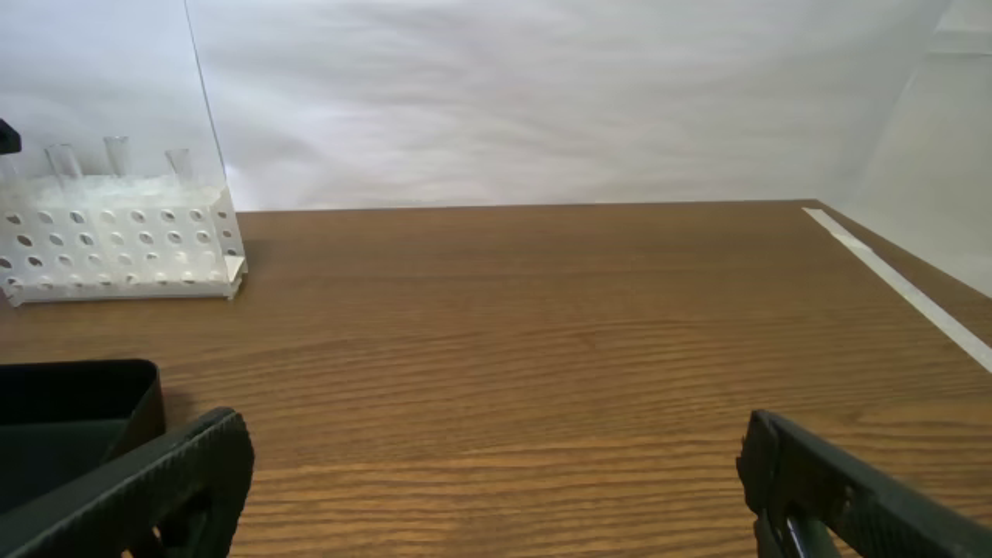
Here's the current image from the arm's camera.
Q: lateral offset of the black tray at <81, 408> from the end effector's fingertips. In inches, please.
Looks like 10.5 in left.

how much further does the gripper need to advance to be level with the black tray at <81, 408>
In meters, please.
0.133 m more.

